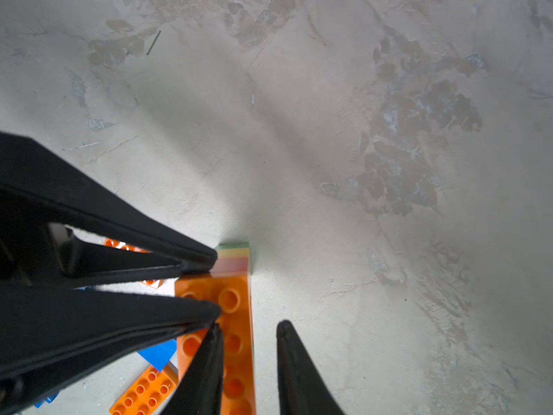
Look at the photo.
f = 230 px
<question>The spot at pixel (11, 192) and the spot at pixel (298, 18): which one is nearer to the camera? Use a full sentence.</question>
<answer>Of the spot at pixel (11, 192) and the spot at pixel (298, 18), the camera is closer to the spot at pixel (11, 192).</answer>
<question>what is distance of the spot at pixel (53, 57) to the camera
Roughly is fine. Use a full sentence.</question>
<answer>From the lens, the spot at pixel (53, 57) is about 214 millimetres away.</answer>
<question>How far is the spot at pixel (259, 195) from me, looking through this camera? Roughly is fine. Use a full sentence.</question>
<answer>The distance between the lens and the spot at pixel (259, 195) is 237 millimetres.</answer>
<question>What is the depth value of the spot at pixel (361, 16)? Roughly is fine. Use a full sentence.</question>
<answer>Measured from the camera, the spot at pixel (361, 16) is 249 millimetres away.</answer>
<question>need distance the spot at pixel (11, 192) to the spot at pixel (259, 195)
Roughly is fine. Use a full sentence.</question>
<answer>The Euclidean distance from the spot at pixel (11, 192) to the spot at pixel (259, 195) measures 187 millimetres.</answer>
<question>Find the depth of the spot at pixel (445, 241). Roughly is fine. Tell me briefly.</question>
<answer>The spot at pixel (445, 241) sits 258 millimetres from the camera.</answer>
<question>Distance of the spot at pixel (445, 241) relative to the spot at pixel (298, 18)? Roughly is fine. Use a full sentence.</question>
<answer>As the crow flies, the spot at pixel (298, 18) to the spot at pixel (445, 241) is 259 millimetres.</answer>
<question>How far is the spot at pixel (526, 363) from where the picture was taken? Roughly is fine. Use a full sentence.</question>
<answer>From the viewpoint of this photo, the spot at pixel (526, 363) is 266 millimetres away.</answer>
